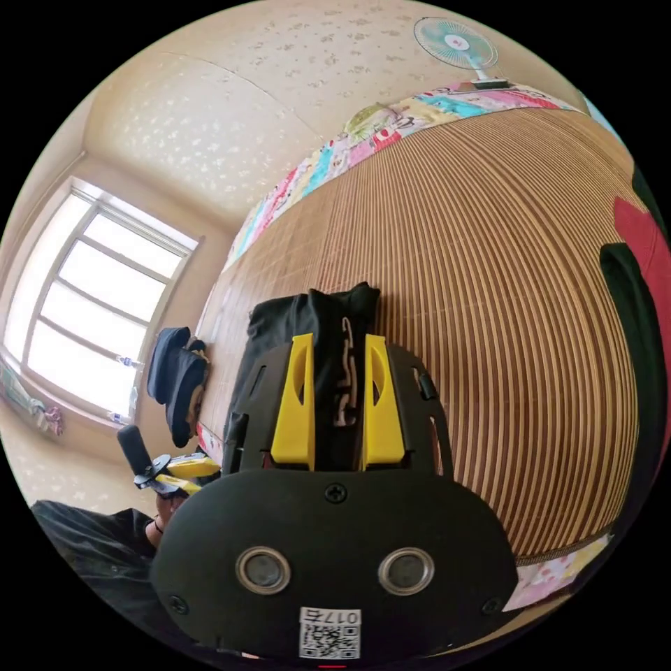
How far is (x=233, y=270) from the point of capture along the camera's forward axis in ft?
3.379

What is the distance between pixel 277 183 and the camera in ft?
4.309

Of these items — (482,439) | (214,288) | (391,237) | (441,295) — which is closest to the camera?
(482,439)

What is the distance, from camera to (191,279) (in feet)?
5.125

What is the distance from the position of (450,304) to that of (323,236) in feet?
1.217

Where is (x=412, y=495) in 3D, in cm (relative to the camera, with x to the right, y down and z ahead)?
(2.1, 4.3, 4.2)

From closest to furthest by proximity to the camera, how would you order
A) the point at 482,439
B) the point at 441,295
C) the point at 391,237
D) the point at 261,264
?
the point at 482,439 → the point at 441,295 → the point at 391,237 → the point at 261,264

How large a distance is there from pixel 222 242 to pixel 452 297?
92.99 inches

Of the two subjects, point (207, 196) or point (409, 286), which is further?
point (207, 196)

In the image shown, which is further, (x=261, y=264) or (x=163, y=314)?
(x=163, y=314)

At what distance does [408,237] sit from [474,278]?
13.2 cm

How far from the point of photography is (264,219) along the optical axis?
1021 millimetres

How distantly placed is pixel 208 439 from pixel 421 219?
777mm

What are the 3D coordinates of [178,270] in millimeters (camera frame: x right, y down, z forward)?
(-1619, -748, 1537)

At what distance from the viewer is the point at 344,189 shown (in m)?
0.486

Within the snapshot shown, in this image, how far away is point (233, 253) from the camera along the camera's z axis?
126.0cm

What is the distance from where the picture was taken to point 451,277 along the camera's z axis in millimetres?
206

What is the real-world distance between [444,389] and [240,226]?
242.0 centimetres

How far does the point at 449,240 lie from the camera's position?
0.221 metres

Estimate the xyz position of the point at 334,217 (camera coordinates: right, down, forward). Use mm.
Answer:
(-5, -332, 454)

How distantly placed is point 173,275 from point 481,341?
2.411 m

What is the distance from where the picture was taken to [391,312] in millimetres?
248

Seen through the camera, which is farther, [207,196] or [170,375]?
[207,196]
